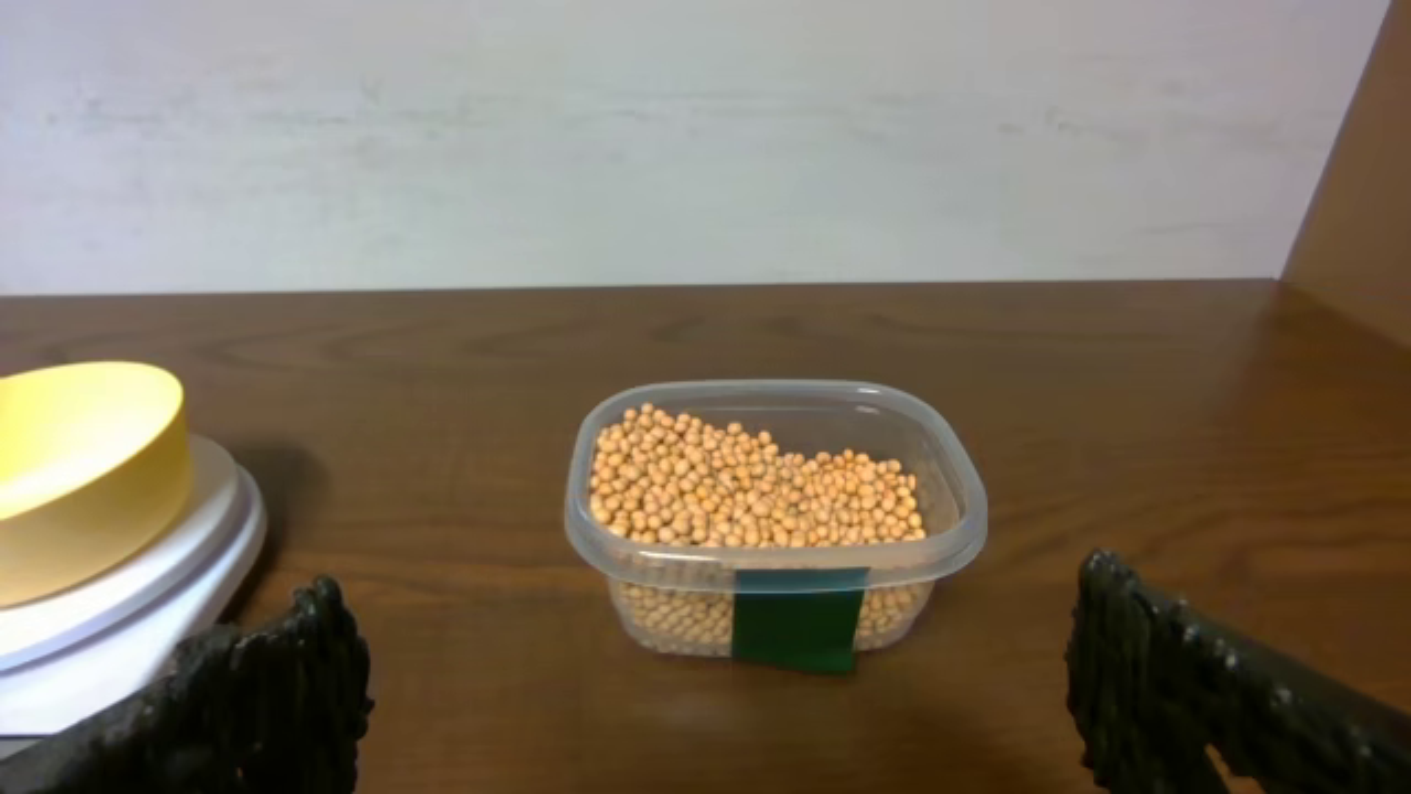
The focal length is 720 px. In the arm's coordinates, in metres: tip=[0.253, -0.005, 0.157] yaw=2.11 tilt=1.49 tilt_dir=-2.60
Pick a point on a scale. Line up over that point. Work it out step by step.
Scale: pixel (91, 638)
Spot straight below the gripper: below the image
Gap right in the image ≈ -0.229 m
Gap up in the image ≈ 0.121 m
Image right, in the arm's axes = (cos(yaw), sin(yaw)) = (cos(2.11), sin(2.11)) = (-0.513, 0.858)
Image up, in the arm's axes = (-sin(yaw), cos(yaw)) = (-0.858, -0.513)
Move = gap right × image right + gap up × image up = -0.229 × (-0.513, 0.858) + 0.121 × (-0.858, -0.513) = (0.014, -0.259) m
Goal = tip + move = (0.253, -0.005) + (0.014, -0.259) = (0.267, -0.264) m
Length of the move = √(0.014² + (-0.259)²) = 0.259 m
Already lined up (within 0.02 m)? 0.259 ≥ 0.02, so no
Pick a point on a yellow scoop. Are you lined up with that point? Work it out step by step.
Yellow scoop: pixel (91, 484)
Spot straight below the gripper: below the image
Gap right in the image ≈ -0.217 m
Gap up in the image ≈ 0.137 m
Image right, in the arm's axes = (cos(yaw), sin(yaw)) = (cos(2.11), sin(2.11)) = (-0.513, 0.858)
Image up, in the arm's axes = (-sin(yaw), cos(yaw)) = (-0.858, -0.513)
Move = gap right × image right + gap up × image up = -0.217 × (-0.513, 0.858) + 0.137 × (-0.858, -0.513) = (-0.006, -0.256) m
Goal = tip + move = (0.253, -0.005) + (-0.006, -0.256) = (0.247, -0.261) m
Length of the move = √((-0.006)² + (-0.256)²) = 0.256 m
Lined up (within 0.02 m)? 0.256 ≥ 0.02, so no
